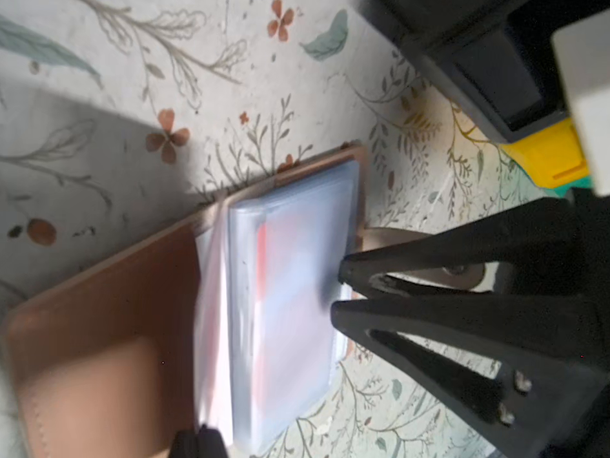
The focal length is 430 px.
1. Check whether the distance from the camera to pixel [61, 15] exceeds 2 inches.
yes
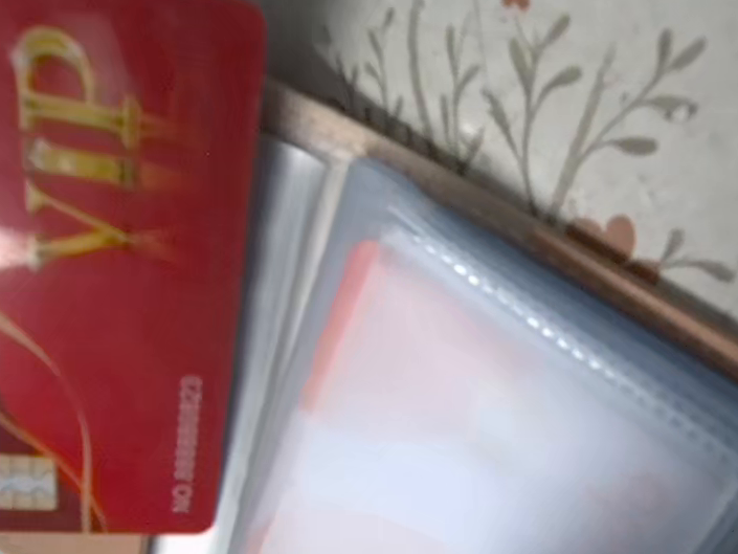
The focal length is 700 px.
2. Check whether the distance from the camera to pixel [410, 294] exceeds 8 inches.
no
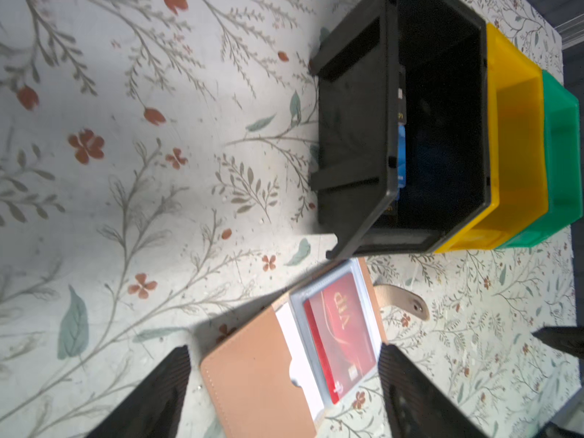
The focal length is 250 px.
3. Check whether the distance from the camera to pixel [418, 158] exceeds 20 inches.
no
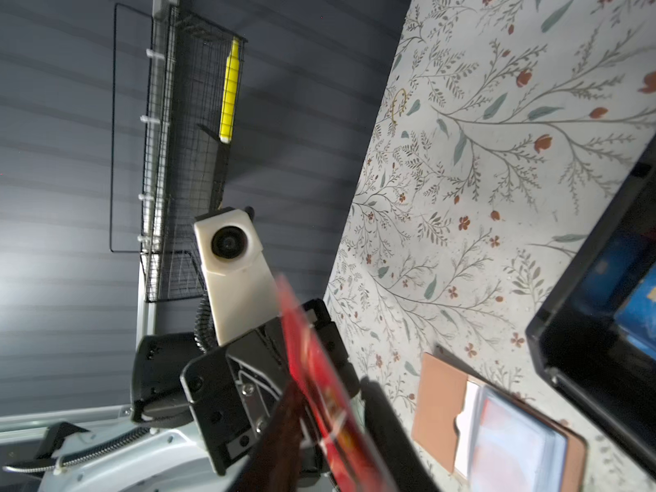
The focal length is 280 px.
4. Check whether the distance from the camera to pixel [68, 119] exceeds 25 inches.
no
